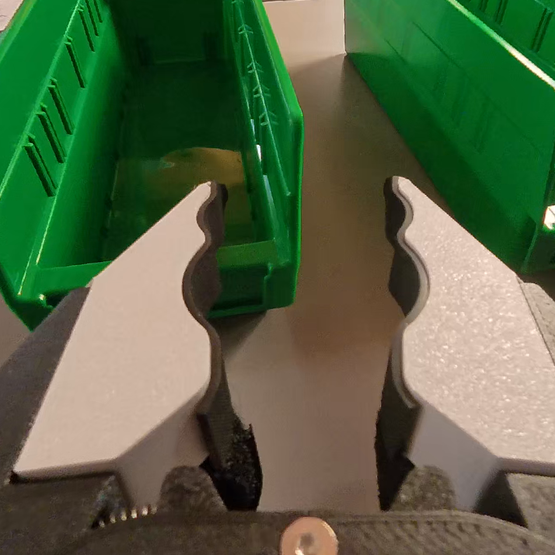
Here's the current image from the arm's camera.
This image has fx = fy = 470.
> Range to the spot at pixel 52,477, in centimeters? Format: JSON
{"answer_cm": 6.6}
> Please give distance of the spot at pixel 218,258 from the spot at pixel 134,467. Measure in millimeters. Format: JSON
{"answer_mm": 112}
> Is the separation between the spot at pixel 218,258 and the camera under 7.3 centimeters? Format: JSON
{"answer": false}
